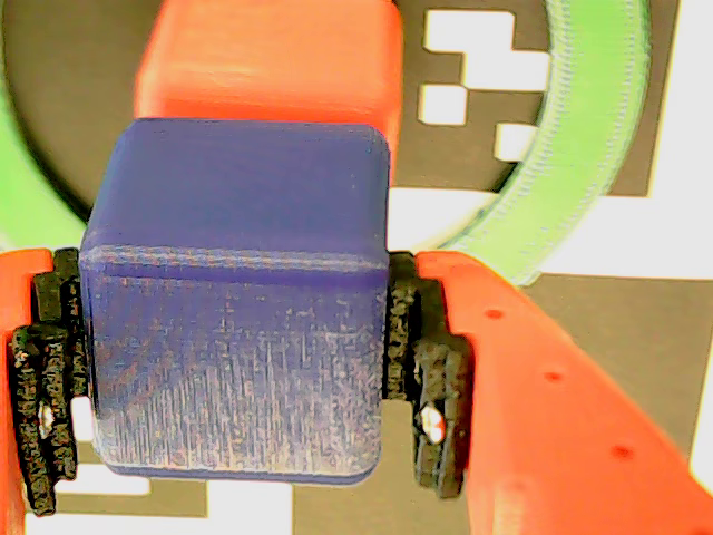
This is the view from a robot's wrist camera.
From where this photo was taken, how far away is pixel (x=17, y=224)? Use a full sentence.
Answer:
The distance from the camera to pixel (x=17, y=224) is 8.1 centimeters.
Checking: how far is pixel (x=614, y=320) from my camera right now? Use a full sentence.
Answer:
The z-distance from the camera to pixel (x=614, y=320) is 8.2 centimeters.
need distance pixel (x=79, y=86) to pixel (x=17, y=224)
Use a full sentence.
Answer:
Pixel (x=79, y=86) and pixel (x=17, y=224) are 1.8 centimeters apart.
